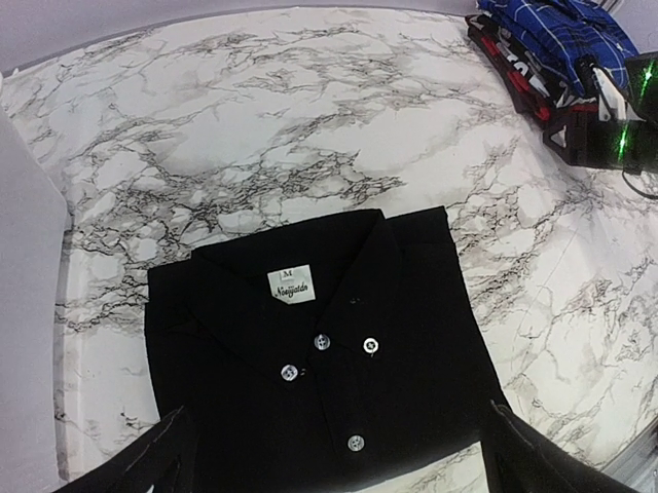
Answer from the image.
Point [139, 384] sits 24 centimetres from the camera.
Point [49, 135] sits 30 centimetres from the camera.
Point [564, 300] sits 33 centimetres from the camera.
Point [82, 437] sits 22 centimetres from the camera.
